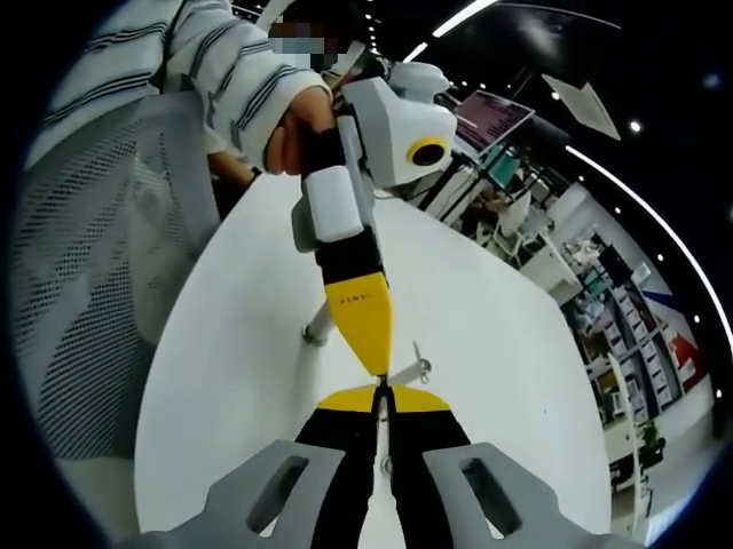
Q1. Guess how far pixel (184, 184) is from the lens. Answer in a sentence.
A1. Pixel (184, 184) sits 7 in from the camera.

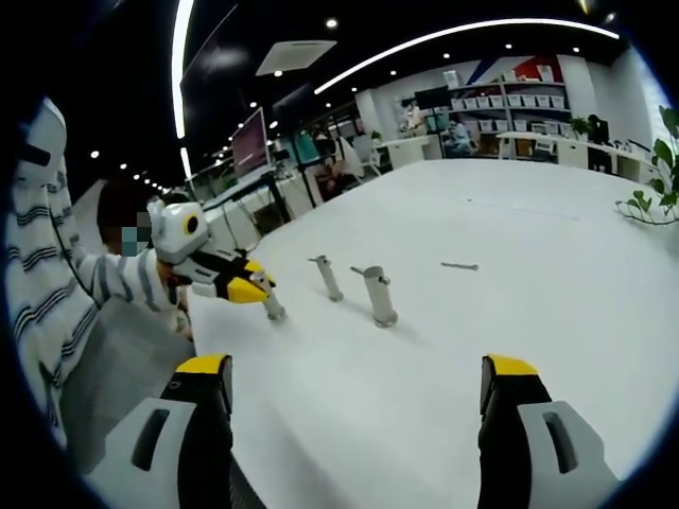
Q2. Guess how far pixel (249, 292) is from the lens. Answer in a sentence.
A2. Pixel (249, 292) sits 9 in from the camera.

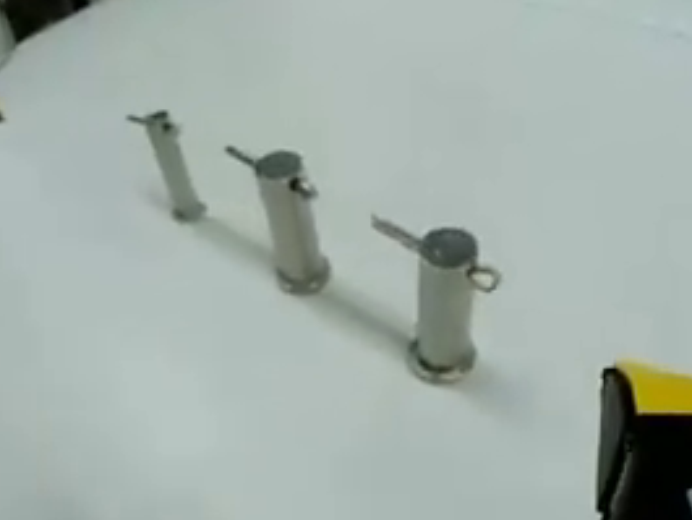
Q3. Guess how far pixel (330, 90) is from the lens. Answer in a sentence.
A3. Pixel (330, 90) sits 15 in from the camera.

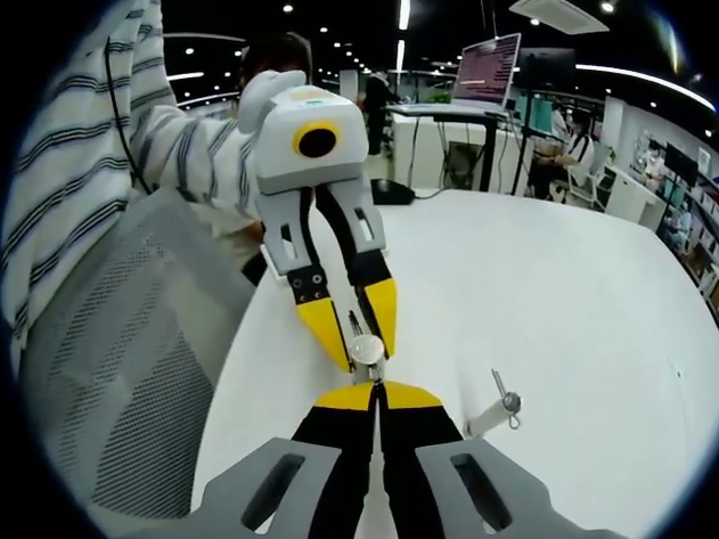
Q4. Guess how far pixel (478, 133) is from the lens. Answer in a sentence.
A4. Pixel (478, 133) sits 57 in from the camera.

